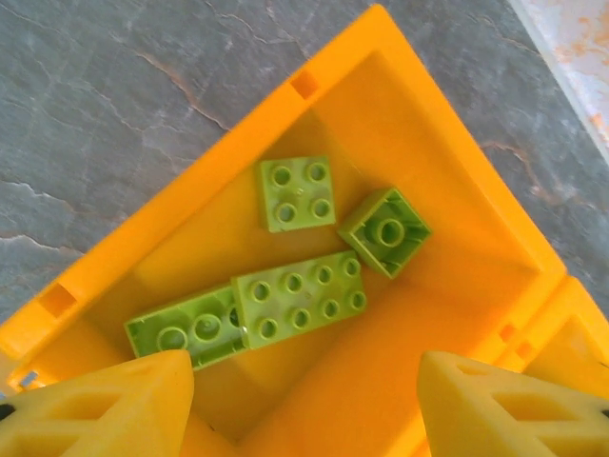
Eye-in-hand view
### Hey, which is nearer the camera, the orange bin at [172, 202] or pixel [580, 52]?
the orange bin at [172, 202]

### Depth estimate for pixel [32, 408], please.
0.063 m

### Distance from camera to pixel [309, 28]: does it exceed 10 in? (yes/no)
no

